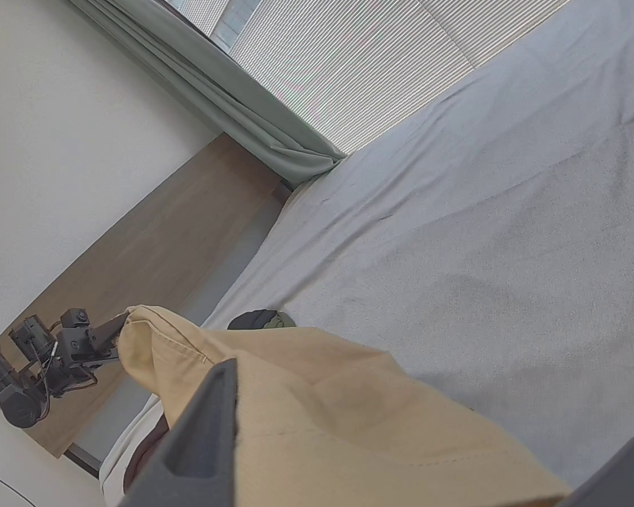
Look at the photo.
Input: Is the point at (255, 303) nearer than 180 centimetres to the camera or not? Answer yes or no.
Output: Yes.
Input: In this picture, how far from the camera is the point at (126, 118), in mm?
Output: 1036
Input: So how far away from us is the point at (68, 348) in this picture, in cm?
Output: 29.7
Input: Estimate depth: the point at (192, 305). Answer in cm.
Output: 103.2
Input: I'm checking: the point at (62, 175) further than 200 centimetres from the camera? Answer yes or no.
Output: No.
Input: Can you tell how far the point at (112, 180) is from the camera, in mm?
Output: 942
